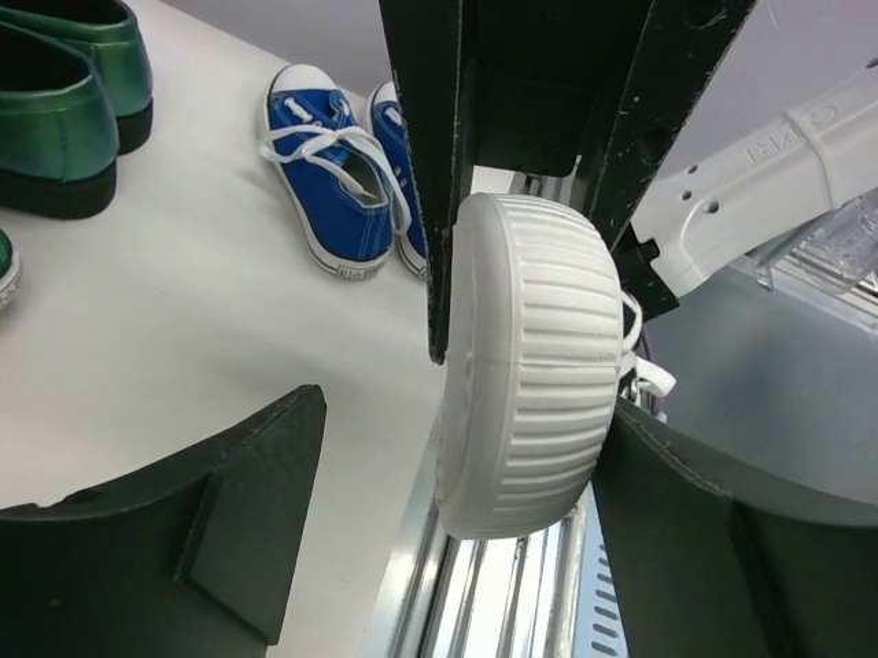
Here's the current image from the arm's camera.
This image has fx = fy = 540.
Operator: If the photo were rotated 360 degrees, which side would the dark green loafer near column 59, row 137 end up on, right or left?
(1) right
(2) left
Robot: 2
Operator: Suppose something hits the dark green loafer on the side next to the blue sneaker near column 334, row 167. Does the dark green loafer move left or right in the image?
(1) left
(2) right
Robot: 1
